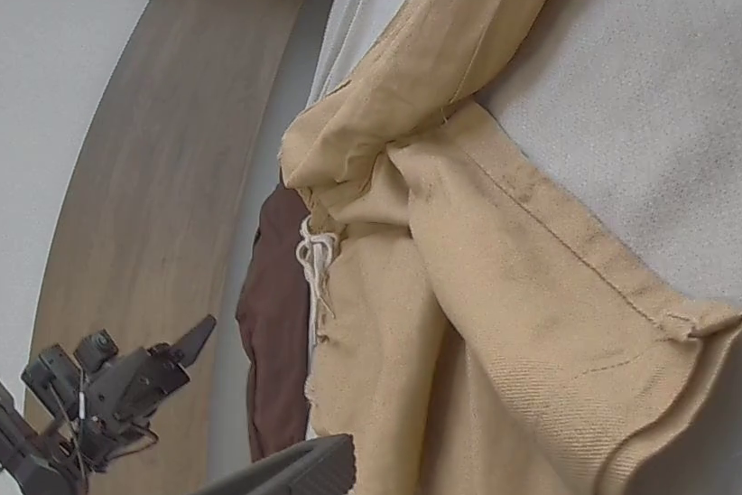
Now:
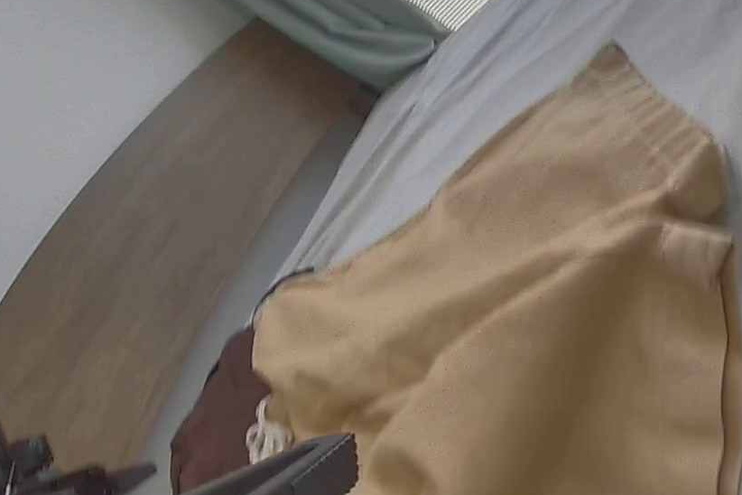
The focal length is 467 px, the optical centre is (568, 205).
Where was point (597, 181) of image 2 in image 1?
out of view
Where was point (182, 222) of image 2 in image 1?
[190, 131]
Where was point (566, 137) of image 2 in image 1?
out of view
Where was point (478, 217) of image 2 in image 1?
out of view
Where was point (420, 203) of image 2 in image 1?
out of view
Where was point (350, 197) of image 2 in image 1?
[341, 42]
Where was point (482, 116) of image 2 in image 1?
out of view
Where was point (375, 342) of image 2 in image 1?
[384, 57]
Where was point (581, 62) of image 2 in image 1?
out of view
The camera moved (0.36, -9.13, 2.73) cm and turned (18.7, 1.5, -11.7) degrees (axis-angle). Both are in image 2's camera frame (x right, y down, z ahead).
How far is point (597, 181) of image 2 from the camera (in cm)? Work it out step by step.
In image 1: out of view, so can't triangulate
Depth by eye ≈ 23.5 cm
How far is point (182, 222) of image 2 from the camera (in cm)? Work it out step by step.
In image 1: (190, 131)
Lens distortion: too large to triangulate
Depth by eye ≈ 86.6 cm
